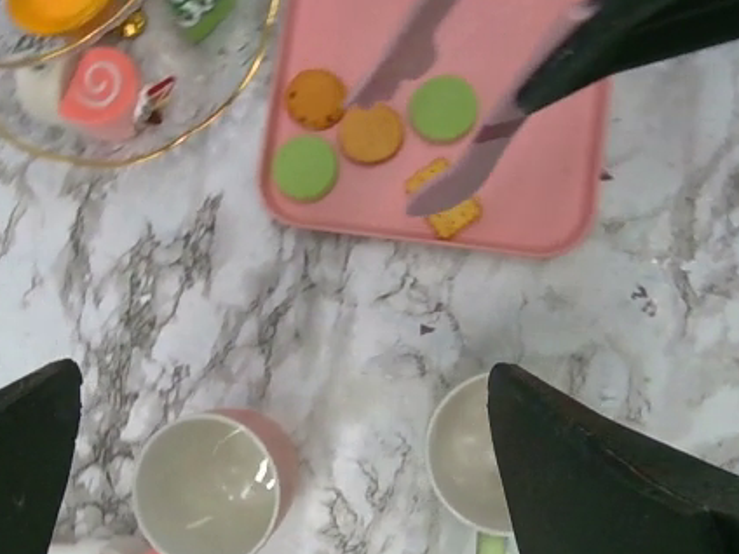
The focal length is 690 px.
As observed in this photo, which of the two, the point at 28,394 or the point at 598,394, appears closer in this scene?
the point at 28,394

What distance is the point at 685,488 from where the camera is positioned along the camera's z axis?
0.082 meters

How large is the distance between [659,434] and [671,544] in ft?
1.293

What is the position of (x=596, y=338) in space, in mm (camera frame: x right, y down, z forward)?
(144, 40, 445)

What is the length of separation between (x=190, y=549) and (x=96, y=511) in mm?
135

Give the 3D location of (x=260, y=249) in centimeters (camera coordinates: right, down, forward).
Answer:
(-7.6, -1.9, 47.0)

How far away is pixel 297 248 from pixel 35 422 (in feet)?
1.154

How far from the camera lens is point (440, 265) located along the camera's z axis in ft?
1.505

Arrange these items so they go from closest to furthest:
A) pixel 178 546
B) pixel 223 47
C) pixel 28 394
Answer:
pixel 28 394 → pixel 178 546 → pixel 223 47

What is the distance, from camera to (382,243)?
46.3 cm

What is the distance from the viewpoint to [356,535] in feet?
1.451

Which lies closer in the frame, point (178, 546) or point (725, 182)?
point (178, 546)

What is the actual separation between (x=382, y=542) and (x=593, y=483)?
37.3 centimetres

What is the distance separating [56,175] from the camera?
19.25 inches

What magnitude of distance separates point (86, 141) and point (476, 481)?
13.95 inches

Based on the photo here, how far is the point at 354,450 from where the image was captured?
0.449 metres

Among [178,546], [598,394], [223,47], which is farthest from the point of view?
[223,47]

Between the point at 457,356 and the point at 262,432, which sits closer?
the point at 262,432

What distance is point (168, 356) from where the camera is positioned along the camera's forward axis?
18.36 inches

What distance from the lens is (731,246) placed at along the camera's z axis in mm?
445

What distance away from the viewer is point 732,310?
17.35 inches

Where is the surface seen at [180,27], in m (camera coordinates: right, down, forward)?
(-0.138, -0.182, 0.491)
